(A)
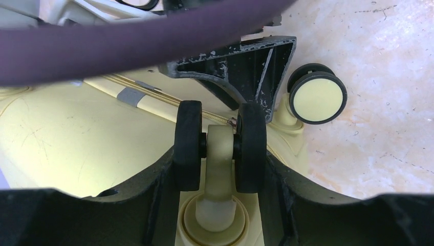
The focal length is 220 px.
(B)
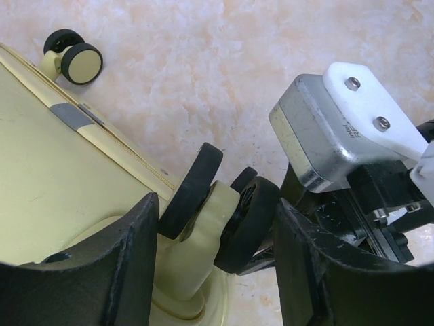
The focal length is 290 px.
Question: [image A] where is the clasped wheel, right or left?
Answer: right

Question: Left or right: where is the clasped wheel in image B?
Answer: left

